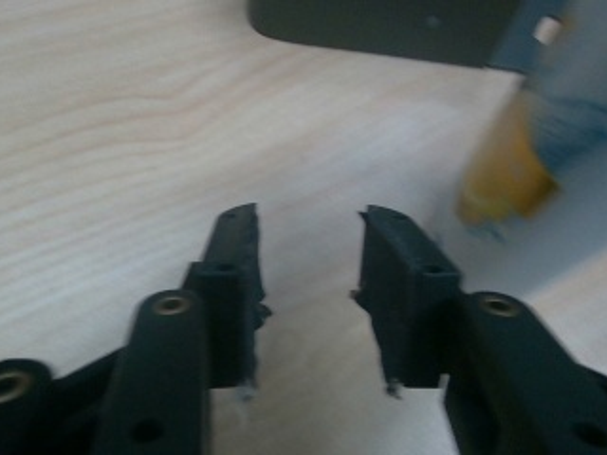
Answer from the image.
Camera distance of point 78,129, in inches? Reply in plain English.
Point 78,129 appears at a camera distance of 6.6 inches.
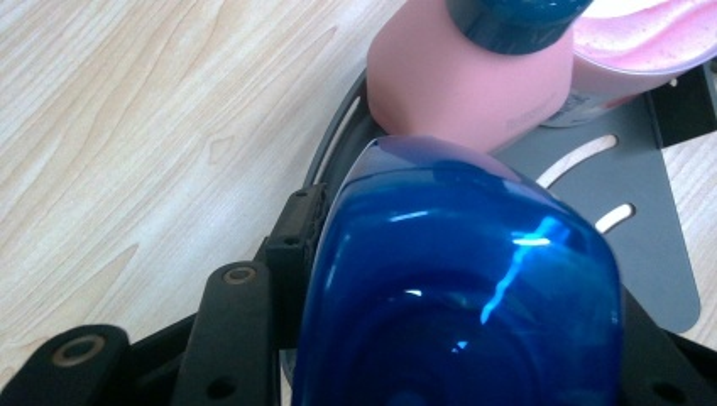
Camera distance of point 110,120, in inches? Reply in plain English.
Point 110,120 appears at a camera distance of 8.8 inches.
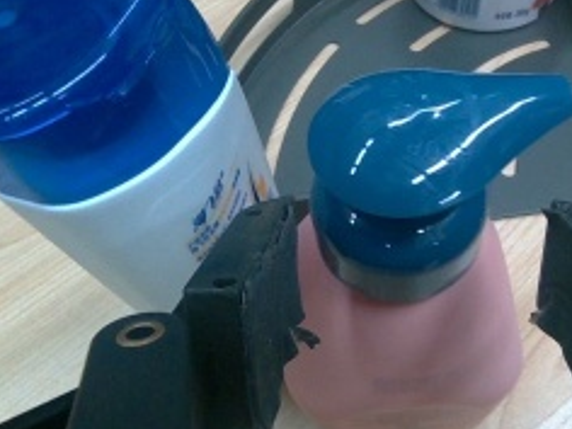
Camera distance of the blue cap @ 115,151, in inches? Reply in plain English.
The blue cap @ 115,151 appears at a camera distance of 3.7 inches.
